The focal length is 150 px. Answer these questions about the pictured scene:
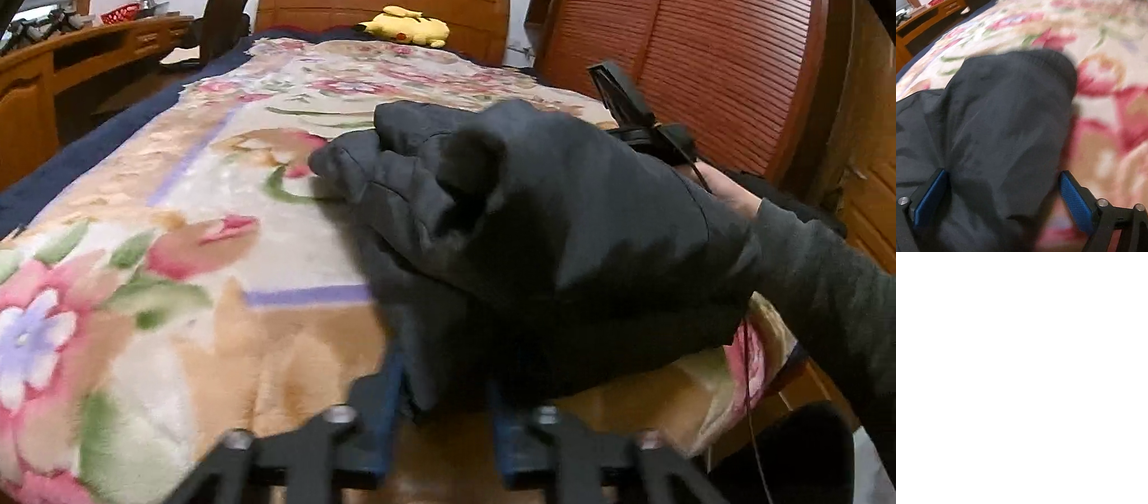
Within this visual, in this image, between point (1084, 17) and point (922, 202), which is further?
point (1084, 17)

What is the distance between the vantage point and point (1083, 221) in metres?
0.067

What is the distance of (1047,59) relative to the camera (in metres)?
0.123

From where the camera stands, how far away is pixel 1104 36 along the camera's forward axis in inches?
9.98

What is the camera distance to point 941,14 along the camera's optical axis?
3.231 feet

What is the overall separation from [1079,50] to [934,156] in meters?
0.280

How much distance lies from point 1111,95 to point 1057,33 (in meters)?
0.221

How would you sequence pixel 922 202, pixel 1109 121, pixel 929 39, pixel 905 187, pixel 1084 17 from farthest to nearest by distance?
pixel 929 39, pixel 1084 17, pixel 1109 121, pixel 905 187, pixel 922 202

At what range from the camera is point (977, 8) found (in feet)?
2.892

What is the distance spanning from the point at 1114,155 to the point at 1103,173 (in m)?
0.023

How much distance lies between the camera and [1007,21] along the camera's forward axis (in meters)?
0.428

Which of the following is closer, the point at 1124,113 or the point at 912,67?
the point at 1124,113

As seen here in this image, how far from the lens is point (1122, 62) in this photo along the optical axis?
19.6 centimetres

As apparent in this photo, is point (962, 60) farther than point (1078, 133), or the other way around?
point (962, 60)

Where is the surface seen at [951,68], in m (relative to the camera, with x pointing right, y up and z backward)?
(-0.161, 0.137, -0.301)

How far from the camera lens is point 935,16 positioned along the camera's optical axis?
3.063 feet

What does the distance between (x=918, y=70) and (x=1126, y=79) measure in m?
0.556

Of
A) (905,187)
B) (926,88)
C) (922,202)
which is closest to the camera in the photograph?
(922,202)

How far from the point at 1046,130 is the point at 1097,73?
15.6 centimetres

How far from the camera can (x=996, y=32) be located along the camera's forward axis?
37.6cm

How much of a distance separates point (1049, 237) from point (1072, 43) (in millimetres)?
307

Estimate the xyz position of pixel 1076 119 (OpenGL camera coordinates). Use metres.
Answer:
(0.060, 0.007, -0.157)

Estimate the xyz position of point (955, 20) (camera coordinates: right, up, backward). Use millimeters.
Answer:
(-665, 1147, -1180)
